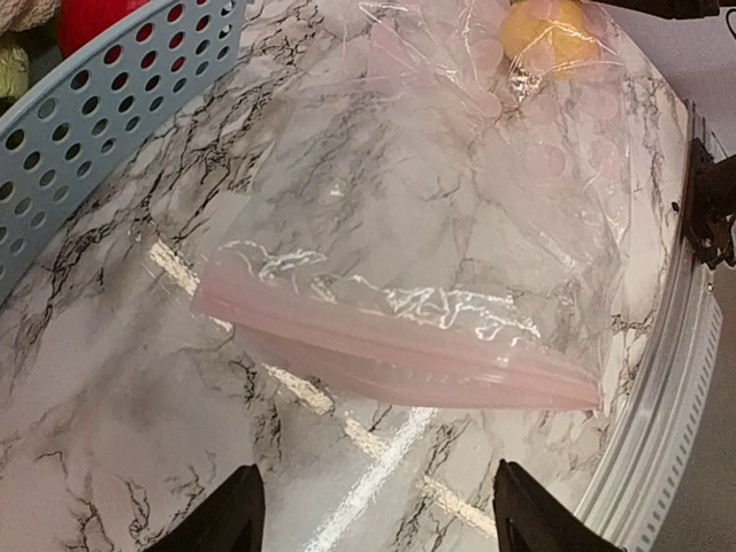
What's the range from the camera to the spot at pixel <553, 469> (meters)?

approximately 0.200 meters

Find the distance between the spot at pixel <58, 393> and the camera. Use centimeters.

approximately 12.9 centimeters

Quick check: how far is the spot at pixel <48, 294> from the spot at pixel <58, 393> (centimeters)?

approximately 4.5 centimeters

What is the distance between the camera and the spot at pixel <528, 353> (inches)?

approximately 8.2 inches

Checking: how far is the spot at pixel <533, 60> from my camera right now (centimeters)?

approximately 25.6 centimeters

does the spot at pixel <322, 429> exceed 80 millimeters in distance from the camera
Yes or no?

yes

